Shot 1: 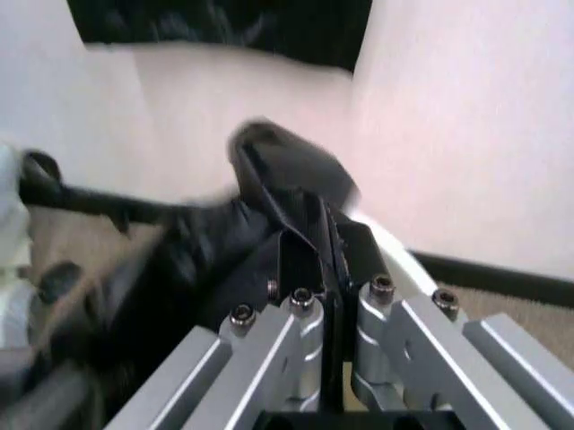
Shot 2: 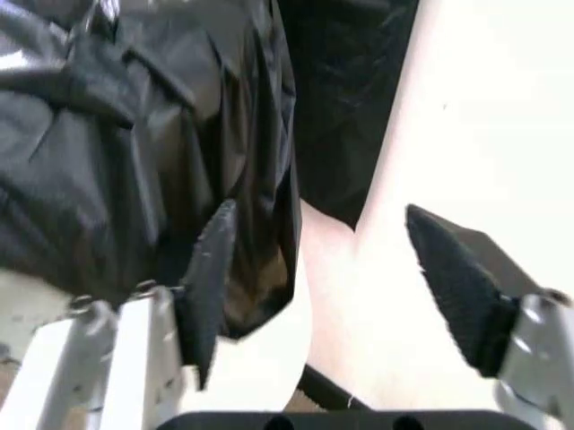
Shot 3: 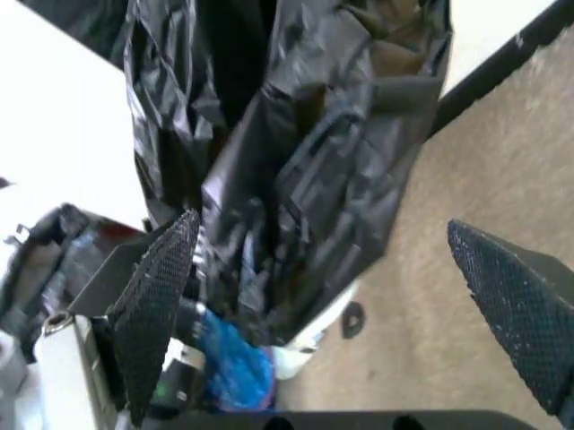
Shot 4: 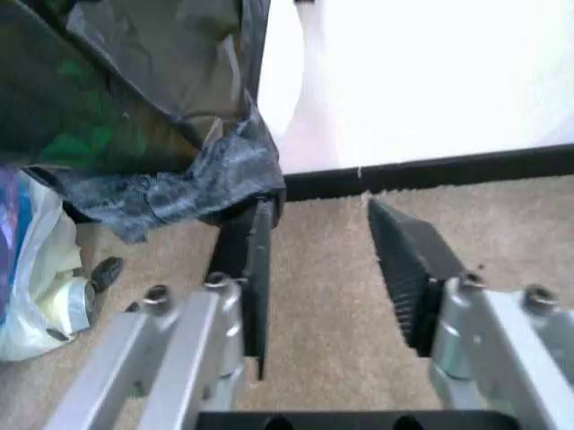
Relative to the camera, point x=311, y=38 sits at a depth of 441 mm.
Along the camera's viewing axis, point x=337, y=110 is 507 mm out.
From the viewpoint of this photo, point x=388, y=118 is 510 mm away.
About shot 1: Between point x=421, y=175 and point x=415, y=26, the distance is 170 mm.
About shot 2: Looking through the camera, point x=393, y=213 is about 379 mm away.
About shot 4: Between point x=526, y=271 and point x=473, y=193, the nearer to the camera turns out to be point x=526, y=271.
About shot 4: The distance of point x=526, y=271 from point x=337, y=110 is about 362 mm.
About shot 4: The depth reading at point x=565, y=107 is 473 mm.
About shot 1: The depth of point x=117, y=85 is 434 mm.
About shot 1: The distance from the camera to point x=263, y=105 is 415 mm.
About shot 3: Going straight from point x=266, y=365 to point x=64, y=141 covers 532 mm.
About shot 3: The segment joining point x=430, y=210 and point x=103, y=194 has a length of 690 mm.
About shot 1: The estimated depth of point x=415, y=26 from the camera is 327 mm.
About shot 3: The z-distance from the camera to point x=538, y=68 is 470 mm.
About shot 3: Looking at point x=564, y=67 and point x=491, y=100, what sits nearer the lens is point x=564, y=67.
